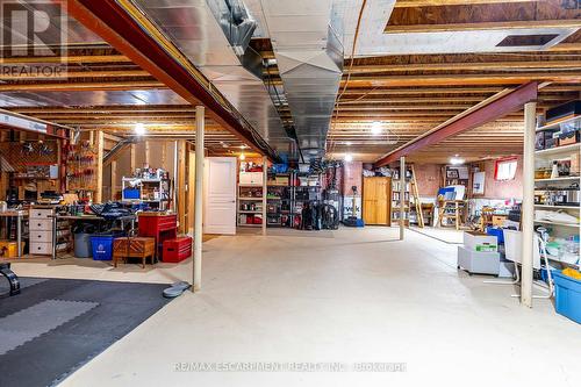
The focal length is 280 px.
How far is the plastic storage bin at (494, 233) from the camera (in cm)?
473.2
